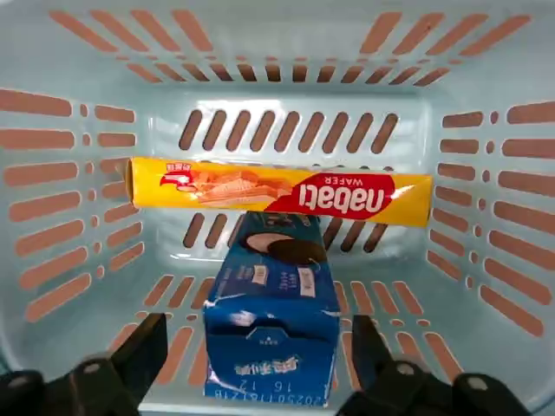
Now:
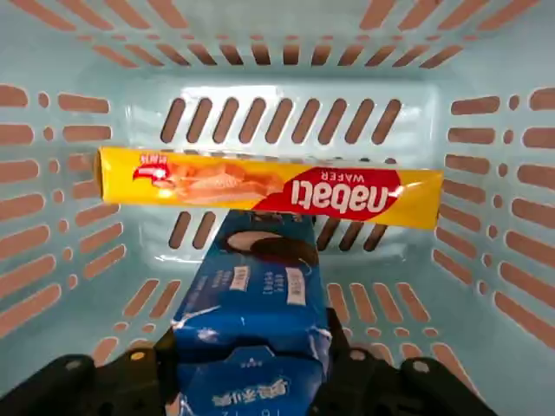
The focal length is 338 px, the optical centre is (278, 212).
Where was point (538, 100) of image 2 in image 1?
[513, 115]
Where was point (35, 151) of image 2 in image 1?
[75, 154]
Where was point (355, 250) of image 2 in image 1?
[355, 251]
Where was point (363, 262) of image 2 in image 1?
[363, 262]
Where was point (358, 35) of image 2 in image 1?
[359, 58]
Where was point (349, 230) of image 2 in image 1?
[350, 232]
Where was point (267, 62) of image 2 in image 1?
[278, 80]
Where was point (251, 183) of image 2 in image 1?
[264, 187]
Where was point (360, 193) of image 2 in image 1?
[359, 195]
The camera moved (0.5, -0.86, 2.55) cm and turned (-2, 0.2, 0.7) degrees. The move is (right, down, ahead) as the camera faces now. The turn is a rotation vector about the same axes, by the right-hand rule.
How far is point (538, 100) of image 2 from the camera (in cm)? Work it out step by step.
Same point in image 1: (513, 115)
Lens distortion: small
Corrected for the turn = (513, 115) rotated by (2, -0.2, -0.7) degrees = (513, 99)
Parallax in x = 513 - 538 = -25 px
Pixels from centre = 513 - 278 = 235 px
Depth = (focal length * move right - pixels from centre * move ahead) / parallax = (338 * 0.5 - 235 * 2.55) / (-25) = (169 - 599.25) / (-25) = -430.25 / (-25) = 17.2 cm
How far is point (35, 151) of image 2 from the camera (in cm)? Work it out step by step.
Same point in image 1: (75, 154)
Lens distortion: small
Corrected for the turn = (75, 154) rotated by (2, -0.2, -0.7) degrees = (71, 144)
Parallax in x = 71 - 35 = 36 px
Pixels from centre = 71 - 278 = -207 px
Depth = (focal length * move right - pixels from centre * move ahead) / parallax = (338 * 0.5 - (-207) * 2.55) / 36 = (169 - (-527.85)) / 36 = 696.85 / 36 = 19.4 cm
